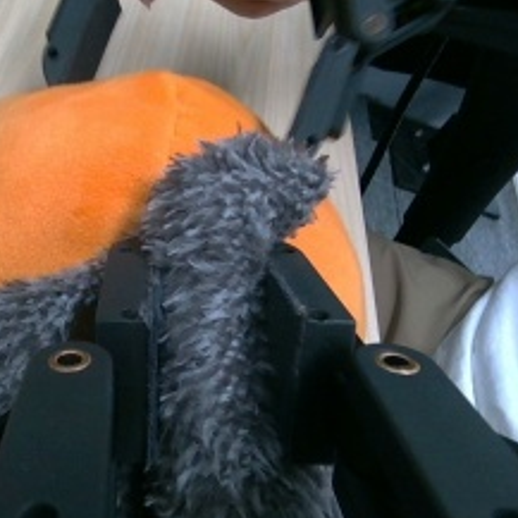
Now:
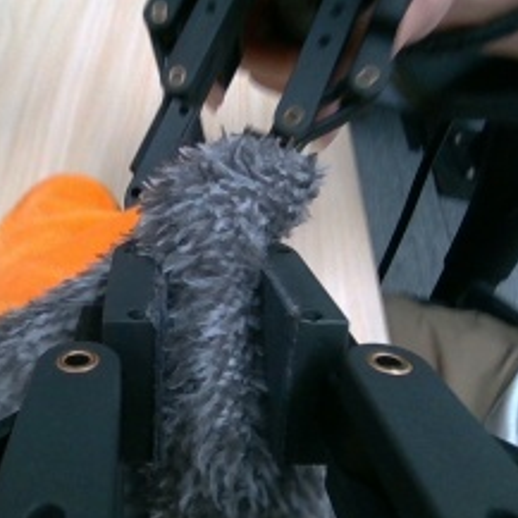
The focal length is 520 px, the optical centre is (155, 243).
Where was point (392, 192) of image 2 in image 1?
hidden
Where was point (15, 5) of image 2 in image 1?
out of view
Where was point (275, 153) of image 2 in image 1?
moved
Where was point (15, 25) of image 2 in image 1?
out of view
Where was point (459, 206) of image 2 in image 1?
[412, 197]
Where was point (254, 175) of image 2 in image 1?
moved
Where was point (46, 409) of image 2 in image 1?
on the gripper
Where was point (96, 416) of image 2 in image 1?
on the gripper
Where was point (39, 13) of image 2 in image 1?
out of view
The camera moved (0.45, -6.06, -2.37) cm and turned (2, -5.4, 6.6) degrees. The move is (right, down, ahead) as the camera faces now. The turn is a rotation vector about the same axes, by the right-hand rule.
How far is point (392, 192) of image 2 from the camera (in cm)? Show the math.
In image 1: hidden, so can't triangulate
Estimated depth: about 129.0 cm
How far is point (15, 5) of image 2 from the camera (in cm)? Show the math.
In image 1: out of view, so can't triangulate
Estimated depth: about 42.1 cm
